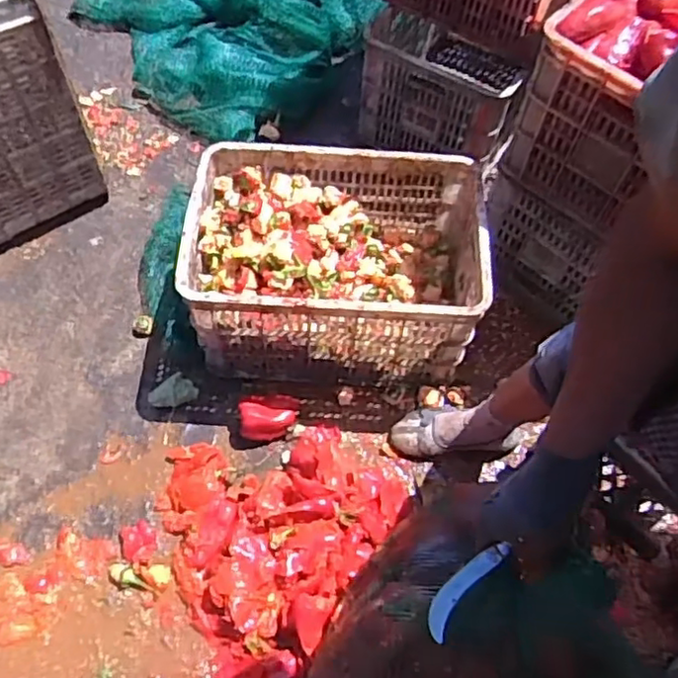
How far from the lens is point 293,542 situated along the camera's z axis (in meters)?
1.059

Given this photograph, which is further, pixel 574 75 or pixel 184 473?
pixel 184 473

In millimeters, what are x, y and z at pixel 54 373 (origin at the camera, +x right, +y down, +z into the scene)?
(-573, 69, 1285)

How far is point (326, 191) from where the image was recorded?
4.127ft

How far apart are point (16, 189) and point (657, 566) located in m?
1.455

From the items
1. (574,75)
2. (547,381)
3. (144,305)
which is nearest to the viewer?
(547,381)

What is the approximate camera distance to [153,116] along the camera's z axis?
162.7 centimetres

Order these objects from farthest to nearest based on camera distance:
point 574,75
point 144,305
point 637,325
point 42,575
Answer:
point 144,305 → point 42,575 → point 574,75 → point 637,325

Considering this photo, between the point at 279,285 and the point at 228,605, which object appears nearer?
the point at 228,605

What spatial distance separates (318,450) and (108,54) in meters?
1.293

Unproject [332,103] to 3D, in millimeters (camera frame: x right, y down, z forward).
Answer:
(-17, -616, 1665)

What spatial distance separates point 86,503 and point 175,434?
0.197m

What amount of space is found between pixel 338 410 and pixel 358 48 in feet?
3.534

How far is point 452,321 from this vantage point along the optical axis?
106.4cm

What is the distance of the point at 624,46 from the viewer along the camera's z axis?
37.81 inches

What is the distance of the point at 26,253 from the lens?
142.3 cm

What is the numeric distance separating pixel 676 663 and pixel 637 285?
2.982ft

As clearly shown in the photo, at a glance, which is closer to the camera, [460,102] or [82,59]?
[460,102]

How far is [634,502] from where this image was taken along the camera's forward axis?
47.22 inches

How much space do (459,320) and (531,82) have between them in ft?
1.344

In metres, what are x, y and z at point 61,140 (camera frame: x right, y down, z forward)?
(-0.574, -0.410, 1.319)

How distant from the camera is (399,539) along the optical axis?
37.48 inches

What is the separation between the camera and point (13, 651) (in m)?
1.039
